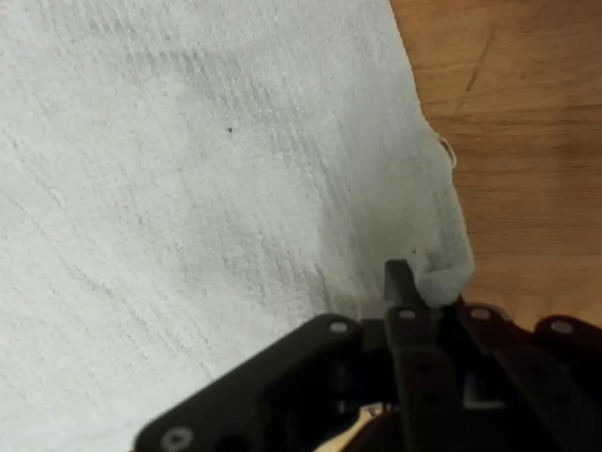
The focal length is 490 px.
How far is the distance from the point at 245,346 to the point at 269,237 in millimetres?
60

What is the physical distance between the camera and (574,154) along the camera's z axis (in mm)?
219

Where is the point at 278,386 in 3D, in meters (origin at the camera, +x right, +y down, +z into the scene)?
(-0.004, 0.032, 0.099)

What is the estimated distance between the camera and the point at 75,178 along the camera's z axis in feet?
0.787

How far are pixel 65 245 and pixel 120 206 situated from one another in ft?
0.114

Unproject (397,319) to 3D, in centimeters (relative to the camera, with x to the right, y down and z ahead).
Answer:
(2.5, 2.4, 12.4)

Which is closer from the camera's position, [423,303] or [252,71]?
[423,303]

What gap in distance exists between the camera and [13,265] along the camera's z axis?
0.841ft

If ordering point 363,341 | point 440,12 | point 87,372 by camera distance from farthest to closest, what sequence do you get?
point 87,372 → point 440,12 → point 363,341

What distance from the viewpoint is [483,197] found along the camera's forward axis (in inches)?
9.00

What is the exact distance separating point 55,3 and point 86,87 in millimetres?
36

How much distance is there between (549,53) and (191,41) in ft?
0.514

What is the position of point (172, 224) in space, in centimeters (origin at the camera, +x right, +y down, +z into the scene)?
(-6.2, -0.1, 24.1)

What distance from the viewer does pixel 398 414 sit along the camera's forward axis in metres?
0.086

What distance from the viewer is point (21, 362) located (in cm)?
27.3

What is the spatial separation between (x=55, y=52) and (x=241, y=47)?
0.084 m

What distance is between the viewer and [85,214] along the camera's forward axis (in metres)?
0.243

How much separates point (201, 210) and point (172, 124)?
4.2cm

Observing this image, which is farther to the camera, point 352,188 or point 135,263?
point 135,263

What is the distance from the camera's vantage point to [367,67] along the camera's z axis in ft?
0.708

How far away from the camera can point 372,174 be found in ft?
0.715

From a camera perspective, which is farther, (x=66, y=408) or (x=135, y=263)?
(x=66, y=408)

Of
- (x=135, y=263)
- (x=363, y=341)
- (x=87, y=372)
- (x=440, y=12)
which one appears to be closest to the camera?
(x=363, y=341)
